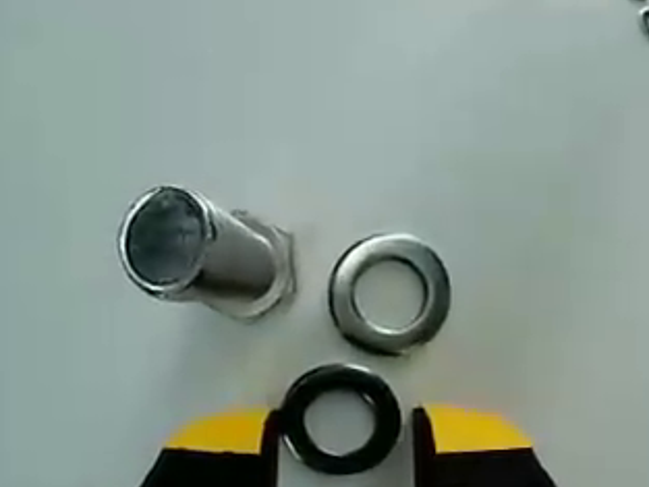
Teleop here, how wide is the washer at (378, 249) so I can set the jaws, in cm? Just about 4 centimeters.
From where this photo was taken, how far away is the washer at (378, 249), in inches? That's 5 inches.
